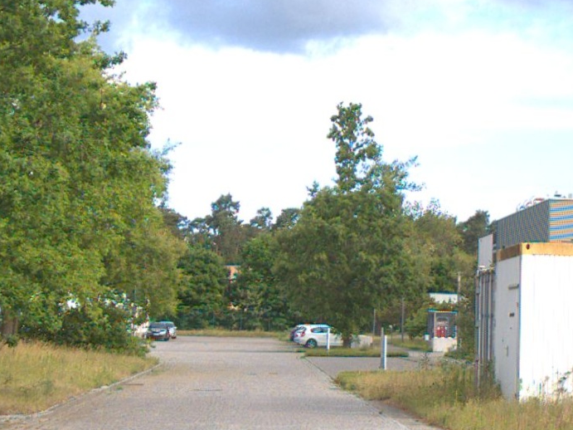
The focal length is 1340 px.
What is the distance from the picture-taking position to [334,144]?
257 feet

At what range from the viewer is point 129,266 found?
48.2 m

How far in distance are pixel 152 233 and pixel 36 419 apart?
2787 cm

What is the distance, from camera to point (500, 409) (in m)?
20.4

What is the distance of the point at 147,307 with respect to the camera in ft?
162

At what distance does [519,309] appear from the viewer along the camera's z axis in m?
22.1

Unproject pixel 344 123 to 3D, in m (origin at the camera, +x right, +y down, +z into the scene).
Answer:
(3.37, -5.06, 78.35)

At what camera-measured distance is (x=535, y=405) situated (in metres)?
19.9

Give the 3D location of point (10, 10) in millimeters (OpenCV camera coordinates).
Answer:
(-4462, -3138, 21949)

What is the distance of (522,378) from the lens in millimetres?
21709

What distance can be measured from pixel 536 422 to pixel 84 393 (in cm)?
1215

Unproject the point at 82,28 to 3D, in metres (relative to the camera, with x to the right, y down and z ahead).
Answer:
(-3.48, -3.01, 23.11)

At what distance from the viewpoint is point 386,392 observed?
2846cm

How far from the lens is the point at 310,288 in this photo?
247ft
